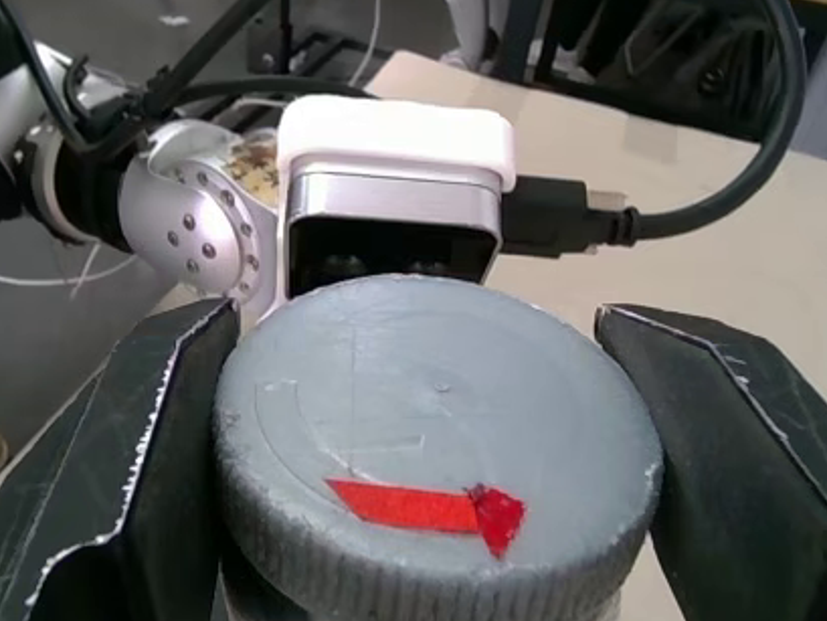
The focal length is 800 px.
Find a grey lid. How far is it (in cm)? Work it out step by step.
Position in the image: (431, 385)
Edges: (219, 463), (660, 463)
Size in the image = 660 - 219 = 441 px
Physical size ~ 4.3 cm
Distance from the camera = focal length * physical size / size in the image = 800 * 4.3 / 441 = 7.8 cm
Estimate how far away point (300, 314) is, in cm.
9.3
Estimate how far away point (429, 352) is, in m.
0.087
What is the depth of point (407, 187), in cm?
14.6
